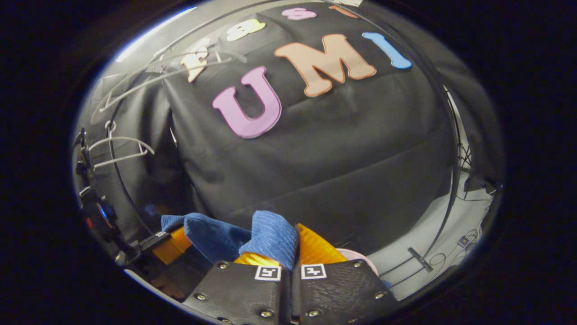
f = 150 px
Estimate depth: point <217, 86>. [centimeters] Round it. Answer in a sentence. Seen from the camera, point <217, 86> lies at a depth of 52 cm.
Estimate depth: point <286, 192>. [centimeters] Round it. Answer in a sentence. Seen from the camera, point <286, 192> lies at a depth of 59 cm.
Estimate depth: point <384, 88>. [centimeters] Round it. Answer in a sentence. Seen from the camera, point <384, 88> lies at a depth of 42 cm.
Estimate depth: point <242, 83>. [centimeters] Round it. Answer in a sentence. Seen from the camera, point <242, 83> lies at a depth of 50 cm.
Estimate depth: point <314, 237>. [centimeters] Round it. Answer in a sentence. Seen from the camera, point <314, 237> lies at a depth of 11 cm.
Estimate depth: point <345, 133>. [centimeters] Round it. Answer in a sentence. Seen from the camera, point <345, 133> lies at a depth of 50 cm.
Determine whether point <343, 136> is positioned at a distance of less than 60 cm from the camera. Yes.
